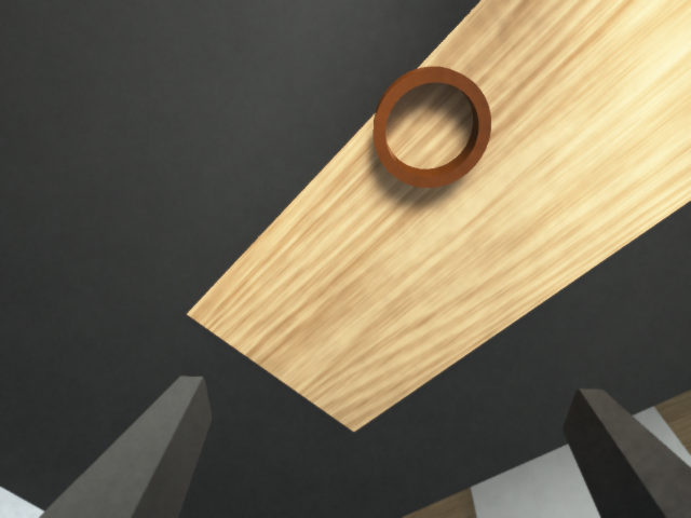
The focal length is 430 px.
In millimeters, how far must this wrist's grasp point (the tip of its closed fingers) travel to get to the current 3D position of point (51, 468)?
729

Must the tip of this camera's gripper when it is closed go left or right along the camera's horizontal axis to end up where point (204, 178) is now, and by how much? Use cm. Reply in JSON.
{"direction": "left", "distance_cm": 14.7}

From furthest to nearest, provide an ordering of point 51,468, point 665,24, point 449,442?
point 51,468 > point 449,442 > point 665,24

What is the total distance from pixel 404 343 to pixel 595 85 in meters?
0.306

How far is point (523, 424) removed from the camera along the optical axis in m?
0.539

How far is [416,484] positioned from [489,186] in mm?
437

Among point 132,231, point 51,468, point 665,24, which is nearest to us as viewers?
point 665,24

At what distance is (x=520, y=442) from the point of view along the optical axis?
554 mm

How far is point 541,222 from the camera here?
41.0cm

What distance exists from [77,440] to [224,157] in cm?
48.2

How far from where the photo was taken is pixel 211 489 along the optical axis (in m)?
0.637

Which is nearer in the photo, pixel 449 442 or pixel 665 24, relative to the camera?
pixel 665 24

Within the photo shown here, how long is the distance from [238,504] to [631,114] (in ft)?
2.292

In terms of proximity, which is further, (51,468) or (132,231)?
(51,468)

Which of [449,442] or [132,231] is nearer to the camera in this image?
[132,231]

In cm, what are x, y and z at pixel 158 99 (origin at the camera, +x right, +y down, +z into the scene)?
(-16.5, -14.0, 37.9)

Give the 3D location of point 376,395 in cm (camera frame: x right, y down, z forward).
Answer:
(3.8, 16.7, 52.7)

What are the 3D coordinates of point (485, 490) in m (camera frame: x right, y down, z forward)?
(0.508, 0.841, 1.561)

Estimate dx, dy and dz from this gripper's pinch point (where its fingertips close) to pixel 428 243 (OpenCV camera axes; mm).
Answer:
(70, -58, 301)

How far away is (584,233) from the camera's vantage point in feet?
1.354

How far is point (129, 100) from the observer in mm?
381

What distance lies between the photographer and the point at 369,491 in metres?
0.618

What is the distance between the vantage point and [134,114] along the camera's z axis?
15.22 inches

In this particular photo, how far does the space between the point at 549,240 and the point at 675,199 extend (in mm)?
112

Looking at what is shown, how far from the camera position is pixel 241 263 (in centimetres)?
45.0

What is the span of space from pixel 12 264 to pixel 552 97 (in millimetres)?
566

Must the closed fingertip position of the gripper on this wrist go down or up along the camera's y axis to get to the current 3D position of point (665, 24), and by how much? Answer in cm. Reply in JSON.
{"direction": "up", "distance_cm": 22.2}
